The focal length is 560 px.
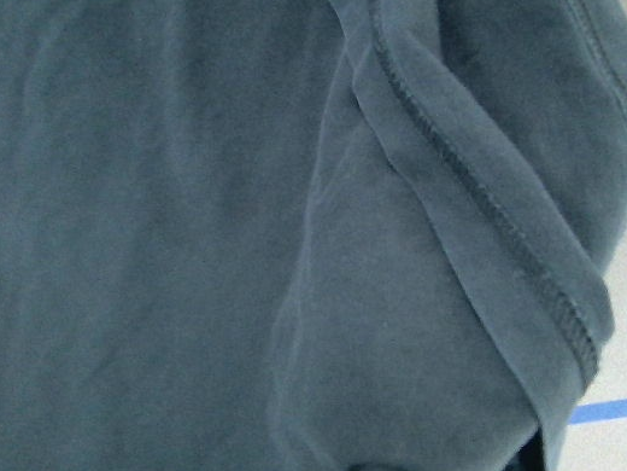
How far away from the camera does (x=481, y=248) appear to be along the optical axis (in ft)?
0.529

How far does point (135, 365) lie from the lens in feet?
0.895

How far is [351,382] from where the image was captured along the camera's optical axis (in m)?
0.162

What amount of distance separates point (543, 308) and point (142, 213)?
183 mm

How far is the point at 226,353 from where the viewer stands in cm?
25.9

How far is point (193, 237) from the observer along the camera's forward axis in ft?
0.841

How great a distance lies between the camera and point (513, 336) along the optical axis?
15.4 centimetres

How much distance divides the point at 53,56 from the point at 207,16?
8.3 centimetres

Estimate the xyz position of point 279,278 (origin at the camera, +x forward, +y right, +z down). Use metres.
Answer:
(0.245, -0.015, 0.019)

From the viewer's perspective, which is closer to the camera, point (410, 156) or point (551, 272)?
point (551, 272)

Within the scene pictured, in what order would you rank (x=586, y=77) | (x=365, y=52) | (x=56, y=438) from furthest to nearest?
(x=56, y=438) → (x=365, y=52) → (x=586, y=77)

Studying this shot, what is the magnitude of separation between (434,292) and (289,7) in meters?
0.137

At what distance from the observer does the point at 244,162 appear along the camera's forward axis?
24.5 cm

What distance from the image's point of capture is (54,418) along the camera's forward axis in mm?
290

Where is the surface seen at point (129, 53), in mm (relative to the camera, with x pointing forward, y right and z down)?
(255, -83, -82)

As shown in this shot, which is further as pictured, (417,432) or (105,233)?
(105,233)

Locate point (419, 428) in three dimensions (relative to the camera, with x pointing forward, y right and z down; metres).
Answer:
(0.149, 0.028, 0.052)

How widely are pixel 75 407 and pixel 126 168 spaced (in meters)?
0.123

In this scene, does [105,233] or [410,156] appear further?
[105,233]

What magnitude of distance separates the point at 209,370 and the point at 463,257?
14.7cm

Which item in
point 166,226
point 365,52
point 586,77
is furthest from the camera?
point 166,226

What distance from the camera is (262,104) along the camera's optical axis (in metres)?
0.240

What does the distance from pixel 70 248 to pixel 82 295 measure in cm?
2.4
